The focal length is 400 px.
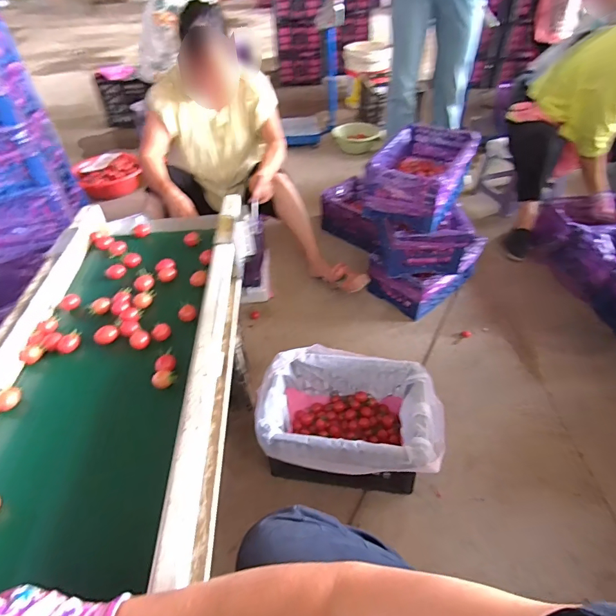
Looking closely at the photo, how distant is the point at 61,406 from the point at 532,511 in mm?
1022

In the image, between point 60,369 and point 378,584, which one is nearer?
point 378,584

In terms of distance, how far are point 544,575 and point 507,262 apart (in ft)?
4.099

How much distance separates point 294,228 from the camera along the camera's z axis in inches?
60.78

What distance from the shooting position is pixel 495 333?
1363 millimetres

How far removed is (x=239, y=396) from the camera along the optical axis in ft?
3.803

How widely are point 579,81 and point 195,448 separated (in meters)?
1.713

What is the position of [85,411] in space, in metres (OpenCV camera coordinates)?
(-0.348, 0.163, 0.625)

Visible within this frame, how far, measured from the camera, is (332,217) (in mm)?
1772

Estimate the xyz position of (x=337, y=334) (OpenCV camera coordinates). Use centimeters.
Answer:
(10.4, 9.5, 141.5)

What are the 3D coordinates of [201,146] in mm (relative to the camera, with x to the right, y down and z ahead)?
(-405, -613, 1557)

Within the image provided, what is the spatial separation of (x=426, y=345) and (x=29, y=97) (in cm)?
182.9

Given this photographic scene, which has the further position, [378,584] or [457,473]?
[457,473]

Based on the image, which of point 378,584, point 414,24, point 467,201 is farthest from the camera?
point 467,201

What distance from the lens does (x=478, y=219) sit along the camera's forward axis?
2272 mm

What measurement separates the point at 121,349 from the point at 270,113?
46.69 inches

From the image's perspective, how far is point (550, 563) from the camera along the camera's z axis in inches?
33.10

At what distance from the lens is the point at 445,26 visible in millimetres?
1638

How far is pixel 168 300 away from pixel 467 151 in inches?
40.70

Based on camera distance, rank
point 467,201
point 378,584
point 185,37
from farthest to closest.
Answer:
1. point 467,201
2. point 185,37
3. point 378,584

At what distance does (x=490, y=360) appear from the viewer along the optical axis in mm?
1278

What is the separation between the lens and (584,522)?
2.981 ft

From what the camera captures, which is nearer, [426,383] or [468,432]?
[426,383]
